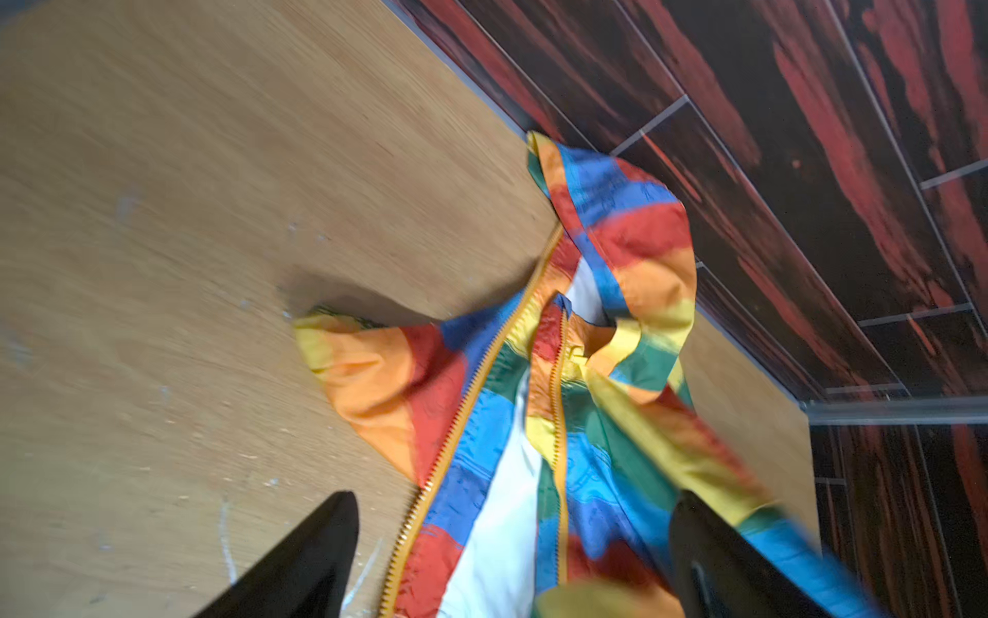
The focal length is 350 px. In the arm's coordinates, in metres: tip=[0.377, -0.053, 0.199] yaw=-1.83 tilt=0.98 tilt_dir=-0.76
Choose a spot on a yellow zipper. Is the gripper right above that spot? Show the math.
Yellow zipper: pixel (461, 416)
Spot straight below the gripper: (346, 476)
Error right in the image ≈ 0.075 m
Error up in the image ≈ 0.038 m
Image right, in the arm's axes = (cos(yaw), sin(yaw)) = (cos(-1.83), sin(-1.83)) = (-0.256, -0.967)
Image up, in the arm's axes = (-sin(yaw), cos(yaw)) = (0.967, -0.256)
Move = error right × image right + error up × image up = 0.075 × (-0.256, -0.967) + 0.038 × (0.967, -0.256) = (0.018, -0.082) m
Goal = tip + move = (0.377, -0.053) + (0.018, -0.082) = (0.395, -0.135) m
Distance to move = √(0.018² + (-0.082)²) = 0.084 m
Lined up (within 0.02 m)? 0.084 ≥ 0.02, so no
